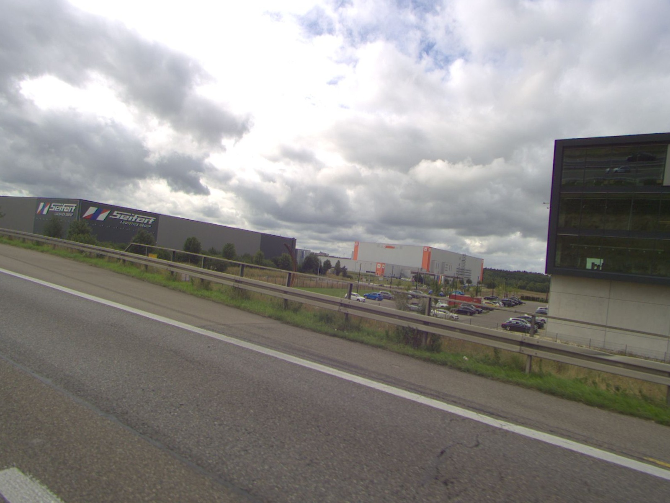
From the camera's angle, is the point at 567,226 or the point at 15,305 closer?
the point at 15,305

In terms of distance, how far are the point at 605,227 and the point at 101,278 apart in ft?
178

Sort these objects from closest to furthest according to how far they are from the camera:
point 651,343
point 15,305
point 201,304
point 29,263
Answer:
point 15,305 < point 201,304 < point 29,263 < point 651,343

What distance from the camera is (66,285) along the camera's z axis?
10477 mm

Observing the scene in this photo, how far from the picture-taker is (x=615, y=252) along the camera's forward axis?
235 feet

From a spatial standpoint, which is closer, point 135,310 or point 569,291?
point 135,310

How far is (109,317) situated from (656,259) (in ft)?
269

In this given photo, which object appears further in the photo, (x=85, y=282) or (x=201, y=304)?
(x=85, y=282)

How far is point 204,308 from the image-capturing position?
32.9 feet

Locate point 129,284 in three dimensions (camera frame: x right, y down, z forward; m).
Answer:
(-6.32, 0.97, 12.73)

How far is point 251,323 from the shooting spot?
28.4 feet

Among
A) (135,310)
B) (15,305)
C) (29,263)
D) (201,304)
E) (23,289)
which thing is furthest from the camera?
(29,263)

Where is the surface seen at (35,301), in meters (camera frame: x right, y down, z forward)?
(-5.66, 0.91, 7.85)

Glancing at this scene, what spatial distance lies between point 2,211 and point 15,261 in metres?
47.0

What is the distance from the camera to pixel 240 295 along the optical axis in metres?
12.0

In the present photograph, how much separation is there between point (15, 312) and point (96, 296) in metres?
2.81

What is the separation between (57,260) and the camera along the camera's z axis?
56.6ft

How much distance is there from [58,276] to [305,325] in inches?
317

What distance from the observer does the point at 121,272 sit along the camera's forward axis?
16.0 meters

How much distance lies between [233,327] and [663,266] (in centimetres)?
7770

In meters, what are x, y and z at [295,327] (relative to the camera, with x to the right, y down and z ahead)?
(-0.88, 1.63, 9.20)

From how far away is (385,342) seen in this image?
861 cm

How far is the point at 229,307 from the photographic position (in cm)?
1084
